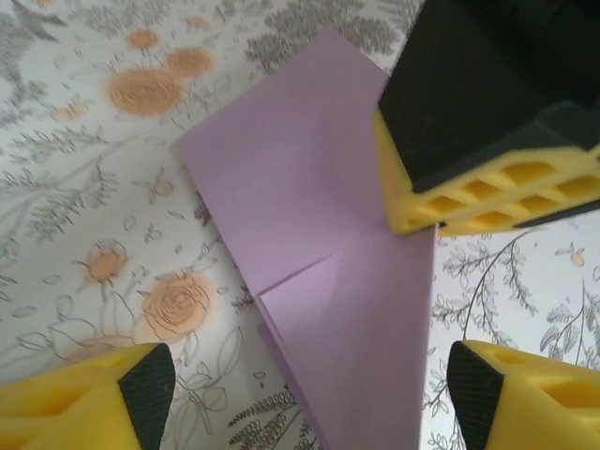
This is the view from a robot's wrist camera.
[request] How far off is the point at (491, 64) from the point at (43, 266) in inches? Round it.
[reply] 7 inches
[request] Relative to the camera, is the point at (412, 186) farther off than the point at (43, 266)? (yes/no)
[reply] No
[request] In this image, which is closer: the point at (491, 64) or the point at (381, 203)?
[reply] The point at (491, 64)
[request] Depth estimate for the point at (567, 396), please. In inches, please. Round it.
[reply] 3 inches
